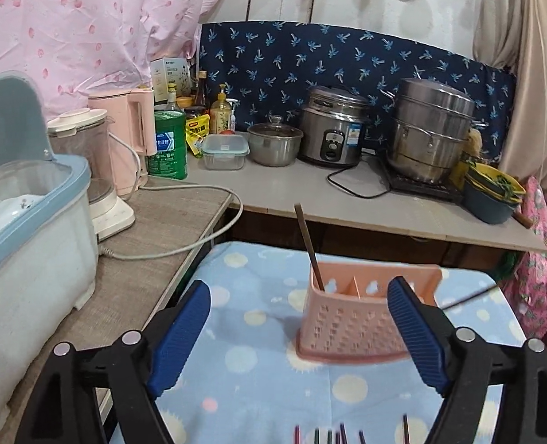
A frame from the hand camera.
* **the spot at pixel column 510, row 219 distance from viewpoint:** 0.736 m
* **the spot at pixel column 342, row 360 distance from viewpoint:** 0.355 m
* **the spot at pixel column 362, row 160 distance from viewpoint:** 1.043 m
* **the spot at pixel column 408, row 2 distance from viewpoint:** 0.809 m
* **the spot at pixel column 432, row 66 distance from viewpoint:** 0.857 m
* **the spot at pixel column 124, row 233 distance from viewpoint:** 0.472 m
